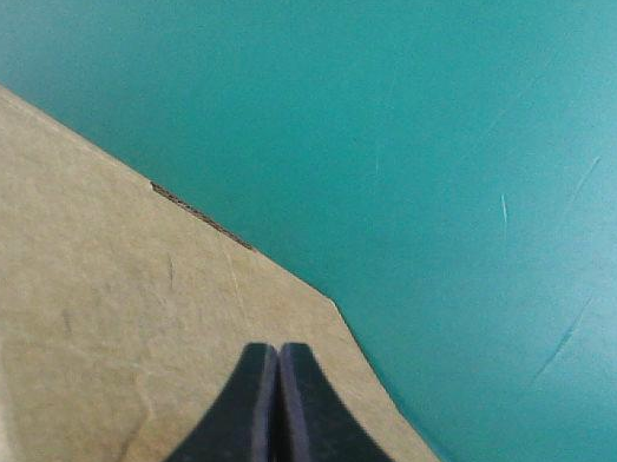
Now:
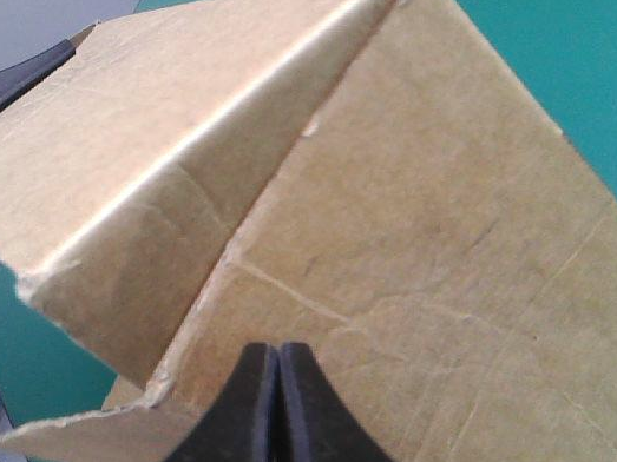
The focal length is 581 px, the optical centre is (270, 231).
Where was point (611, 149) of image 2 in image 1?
[312, 63]
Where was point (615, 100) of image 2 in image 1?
[315, 17]
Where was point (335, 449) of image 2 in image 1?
on the gripper
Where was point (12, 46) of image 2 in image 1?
out of view
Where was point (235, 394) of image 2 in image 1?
on the gripper
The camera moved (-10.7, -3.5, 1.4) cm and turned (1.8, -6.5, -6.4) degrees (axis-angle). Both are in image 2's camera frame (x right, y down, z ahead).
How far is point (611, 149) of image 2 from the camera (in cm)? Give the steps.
In image 1: (312, 63)
Lens distortion: small
With the camera's turn undone = (312, 63) rotated by (-1.8, 6.5, 6.4) degrees = (396, 89)
Shift in x = 396 - 611 = -215 px
Pixels from centre = 396 - 270 = 126 px
Depth = (focal length * move right - pixels from centre * move ahead) / shift = (581 * (-10.7) - 126 * 1.4) / (-215) = (-6216.7 - 176.4) / (-215) = -6393.1 / (-215) = 29.7 cm
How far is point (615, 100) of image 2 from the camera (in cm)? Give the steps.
In image 1: (315, 17)
Lens distortion: small
With the camera's turn undone = (315, 17) rotated by (-1.8, 6.5, 6.4) degrees = (404, 44)
Shift in x = 404 - 615 = -211 px
Pixels from centre = 404 - 270 = 134 px
Depth = (focal length * move right - pixels from centre * move ahead) / shift = (581 * (-10.7) - 134 * 1.4) / (-211) = (-6216.7 - 187.6) / (-211) = -6404.3 / (-211) = 30.4 cm
